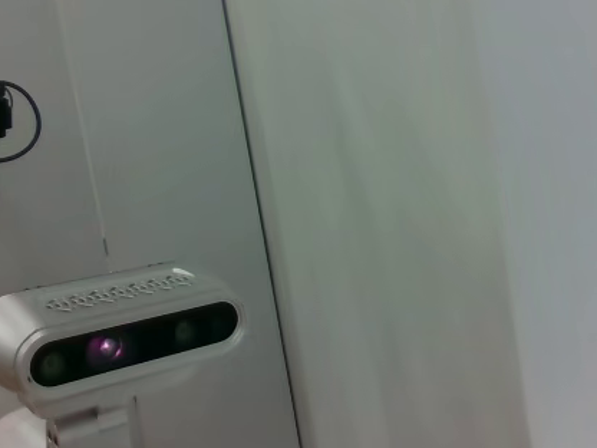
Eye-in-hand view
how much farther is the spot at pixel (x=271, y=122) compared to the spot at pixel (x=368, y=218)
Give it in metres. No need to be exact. by 0.3 meters
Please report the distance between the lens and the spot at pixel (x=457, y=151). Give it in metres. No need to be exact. Roughly 1.1 meters from the viewpoint.
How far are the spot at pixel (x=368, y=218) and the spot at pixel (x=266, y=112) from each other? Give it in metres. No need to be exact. Close to 0.4 meters.
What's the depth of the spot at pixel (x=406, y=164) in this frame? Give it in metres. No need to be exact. About 1.3 meters from the camera.
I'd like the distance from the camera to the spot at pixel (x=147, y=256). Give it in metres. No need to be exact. Around 1.9 meters.
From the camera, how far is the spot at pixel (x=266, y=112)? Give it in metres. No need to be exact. About 1.8 meters from the camera.
